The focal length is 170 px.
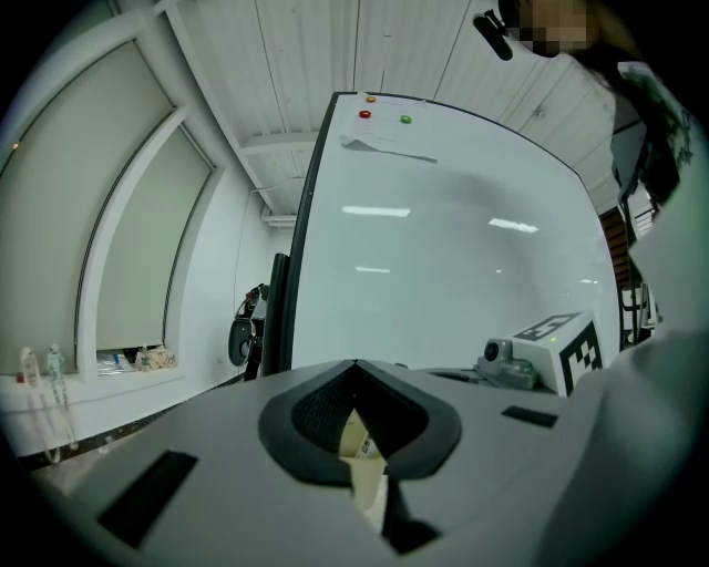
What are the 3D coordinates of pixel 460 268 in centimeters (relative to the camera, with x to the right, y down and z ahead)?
(17.0, -2.0, 24.3)

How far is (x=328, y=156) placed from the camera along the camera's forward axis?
28.2 centimetres

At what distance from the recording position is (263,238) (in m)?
2.662

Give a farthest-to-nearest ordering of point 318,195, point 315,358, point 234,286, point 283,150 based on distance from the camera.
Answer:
point 234,286 > point 283,150 > point 318,195 > point 315,358

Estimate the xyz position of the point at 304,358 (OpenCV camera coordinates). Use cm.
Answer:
(-7.1, 10.8, 21.5)

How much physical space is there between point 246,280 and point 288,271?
2.688 meters

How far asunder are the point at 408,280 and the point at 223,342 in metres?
2.698

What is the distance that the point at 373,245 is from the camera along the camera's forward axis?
0.813 ft

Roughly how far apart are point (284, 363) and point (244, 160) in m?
2.293

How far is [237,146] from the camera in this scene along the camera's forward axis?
1.266 m

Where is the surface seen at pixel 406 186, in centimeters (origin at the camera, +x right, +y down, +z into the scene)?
(9.1, -16.8, 26.8)

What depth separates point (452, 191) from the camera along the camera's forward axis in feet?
0.884

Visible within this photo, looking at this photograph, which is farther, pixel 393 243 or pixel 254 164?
pixel 254 164

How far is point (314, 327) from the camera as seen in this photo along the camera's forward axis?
22.5cm

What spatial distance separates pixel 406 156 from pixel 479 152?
0.714 feet

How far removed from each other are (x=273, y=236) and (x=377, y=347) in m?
3.195

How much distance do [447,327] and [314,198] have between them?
0.972 feet

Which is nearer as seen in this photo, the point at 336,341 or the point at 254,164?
the point at 336,341

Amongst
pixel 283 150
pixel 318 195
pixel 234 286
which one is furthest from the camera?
pixel 234 286

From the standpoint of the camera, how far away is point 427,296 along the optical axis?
0.236 m

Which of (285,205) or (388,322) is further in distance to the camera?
(285,205)

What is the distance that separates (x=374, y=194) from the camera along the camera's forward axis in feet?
0.867

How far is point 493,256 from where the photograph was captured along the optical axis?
0.248 m
